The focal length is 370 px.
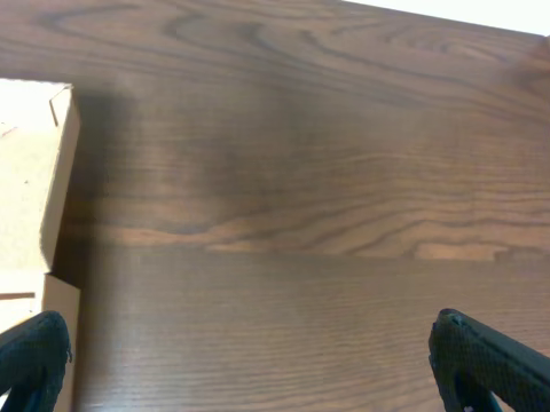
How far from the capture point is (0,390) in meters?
0.068

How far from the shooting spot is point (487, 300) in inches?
16.36

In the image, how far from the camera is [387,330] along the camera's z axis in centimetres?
37.6

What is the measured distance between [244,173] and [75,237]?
0.175 meters

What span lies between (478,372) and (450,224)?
387 mm

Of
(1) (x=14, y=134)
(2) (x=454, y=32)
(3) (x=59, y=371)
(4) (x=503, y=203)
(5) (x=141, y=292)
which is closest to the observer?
(3) (x=59, y=371)

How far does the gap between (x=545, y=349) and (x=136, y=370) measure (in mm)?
418

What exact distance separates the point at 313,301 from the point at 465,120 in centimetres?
31.6

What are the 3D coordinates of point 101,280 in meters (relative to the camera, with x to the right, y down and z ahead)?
(-0.155, 0.067, 0.320)

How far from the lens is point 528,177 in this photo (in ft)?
1.600

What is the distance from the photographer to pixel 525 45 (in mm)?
571

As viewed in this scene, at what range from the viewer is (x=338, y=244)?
391 mm

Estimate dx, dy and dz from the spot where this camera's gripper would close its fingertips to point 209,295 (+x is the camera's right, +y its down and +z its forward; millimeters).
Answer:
(-54, 49, 247)

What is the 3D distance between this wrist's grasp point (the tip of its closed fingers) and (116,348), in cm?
26.3

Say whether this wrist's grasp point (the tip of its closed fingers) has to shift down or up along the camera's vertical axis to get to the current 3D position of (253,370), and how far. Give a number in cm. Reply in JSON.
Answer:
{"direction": "down", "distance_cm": 11.2}

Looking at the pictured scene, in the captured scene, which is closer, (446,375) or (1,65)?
(446,375)

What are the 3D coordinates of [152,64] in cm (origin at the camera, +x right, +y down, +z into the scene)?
(-13.6, -15.8, 40.3)

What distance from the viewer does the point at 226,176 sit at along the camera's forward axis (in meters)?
0.383

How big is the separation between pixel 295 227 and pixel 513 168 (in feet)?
0.997

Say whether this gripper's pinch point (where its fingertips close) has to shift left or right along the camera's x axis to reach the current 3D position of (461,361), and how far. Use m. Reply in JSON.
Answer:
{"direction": "right", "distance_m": 0.049}

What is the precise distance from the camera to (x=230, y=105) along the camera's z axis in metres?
0.411

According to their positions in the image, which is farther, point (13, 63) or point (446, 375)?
point (13, 63)

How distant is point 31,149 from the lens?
0.270 meters

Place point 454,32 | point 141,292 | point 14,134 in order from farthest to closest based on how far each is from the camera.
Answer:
point 454,32 > point 141,292 > point 14,134

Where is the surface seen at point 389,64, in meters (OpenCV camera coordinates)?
(0.146, -0.183, 0.491)

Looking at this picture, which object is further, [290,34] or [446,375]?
[290,34]

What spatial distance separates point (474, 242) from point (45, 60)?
0.511m
